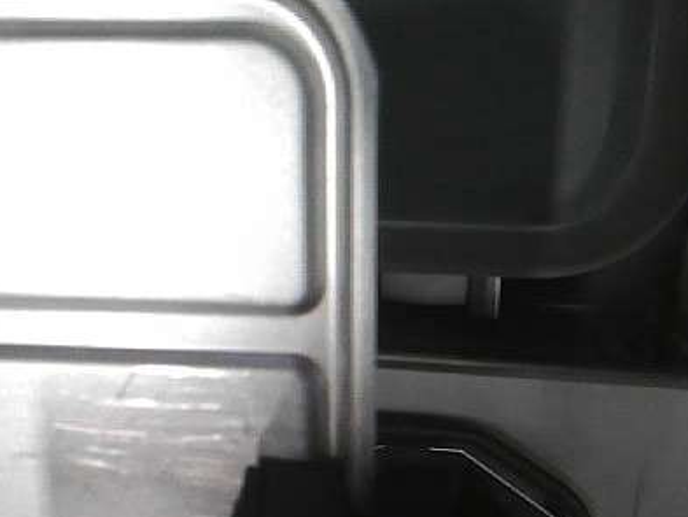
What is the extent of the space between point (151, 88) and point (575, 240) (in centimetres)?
13.3

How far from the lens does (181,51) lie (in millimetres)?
116

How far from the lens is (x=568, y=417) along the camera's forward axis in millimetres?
922

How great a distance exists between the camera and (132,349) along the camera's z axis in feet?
0.396

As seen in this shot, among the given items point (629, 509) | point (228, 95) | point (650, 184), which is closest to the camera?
point (228, 95)

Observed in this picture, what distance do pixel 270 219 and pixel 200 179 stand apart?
0.035 ft

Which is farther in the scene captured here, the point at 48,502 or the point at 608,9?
the point at 608,9

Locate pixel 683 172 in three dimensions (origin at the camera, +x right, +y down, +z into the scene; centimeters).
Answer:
(8.1, -2.1, 20.9)

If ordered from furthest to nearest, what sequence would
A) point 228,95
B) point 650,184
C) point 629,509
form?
point 629,509 → point 650,184 → point 228,95

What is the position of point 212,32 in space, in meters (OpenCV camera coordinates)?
(-0.017, -0.030, 0.115)

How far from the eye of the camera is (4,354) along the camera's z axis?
4.84 inches

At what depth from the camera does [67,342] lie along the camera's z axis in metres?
0.122

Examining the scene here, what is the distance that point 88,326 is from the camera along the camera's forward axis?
12.1cm

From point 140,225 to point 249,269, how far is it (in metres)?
0.016

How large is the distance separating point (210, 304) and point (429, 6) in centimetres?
12.6

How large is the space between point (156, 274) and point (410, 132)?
11.7 centimetres

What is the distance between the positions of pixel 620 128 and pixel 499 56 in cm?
3.5

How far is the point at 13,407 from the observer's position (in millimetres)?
124

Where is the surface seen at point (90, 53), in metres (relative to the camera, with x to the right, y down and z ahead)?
(-0.034, -0.027, 0.117)

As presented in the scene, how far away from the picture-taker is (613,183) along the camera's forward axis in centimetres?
21.8

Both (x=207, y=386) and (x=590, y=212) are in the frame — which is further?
(x=590, y=212)

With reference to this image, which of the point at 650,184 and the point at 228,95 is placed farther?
the point at 650,184

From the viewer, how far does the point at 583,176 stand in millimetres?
220
